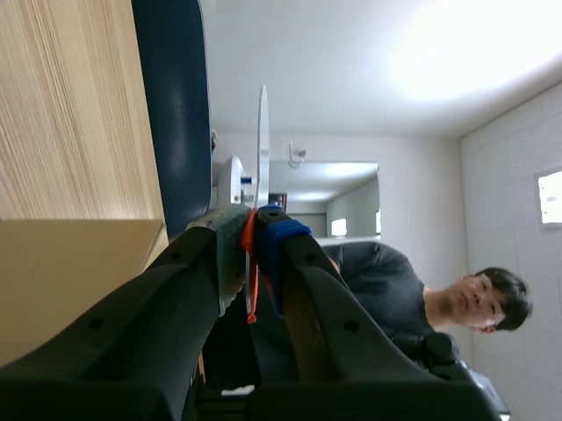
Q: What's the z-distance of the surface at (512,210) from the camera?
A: 217.8 cm.
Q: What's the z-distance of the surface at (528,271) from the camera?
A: 205.6 cm.
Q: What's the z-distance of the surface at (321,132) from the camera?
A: 264.3 cm.
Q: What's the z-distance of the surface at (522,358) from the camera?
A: 210.1 cm.
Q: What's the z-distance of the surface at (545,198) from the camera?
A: 193.0 cm.
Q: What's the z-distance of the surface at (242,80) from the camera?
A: 191.1 cm.
